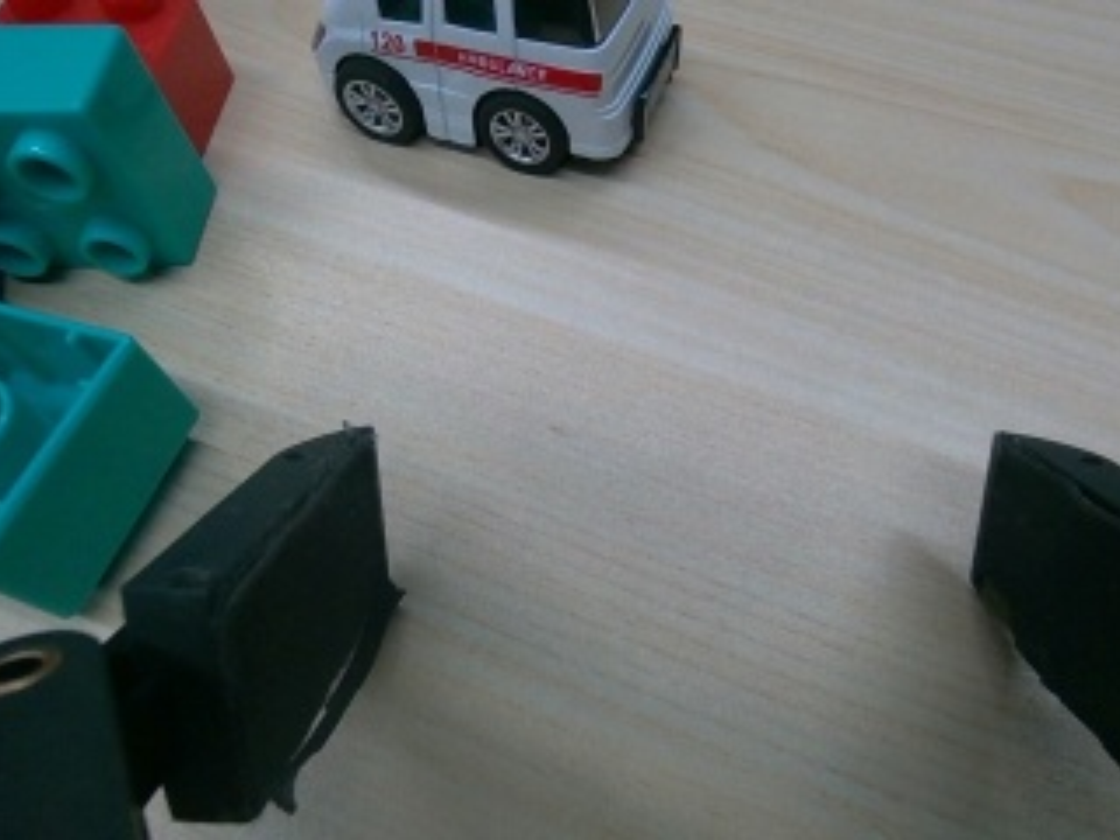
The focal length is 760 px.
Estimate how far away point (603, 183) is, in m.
0.140
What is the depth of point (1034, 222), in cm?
13.6
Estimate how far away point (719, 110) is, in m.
0.150
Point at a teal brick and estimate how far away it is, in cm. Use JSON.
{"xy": [36, 418], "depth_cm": 9.2}
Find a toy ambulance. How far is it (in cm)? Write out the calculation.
Position in the image: (519, 78)
Endpoints: (330, 87), (663, 87)
Size in pixels = 663 − 330 = 333 px
Actual size ≈ 6.0 cm
Depth = focal length × actual size / size in pixels = 760 × 6.0 / 333 = 13.7 cm
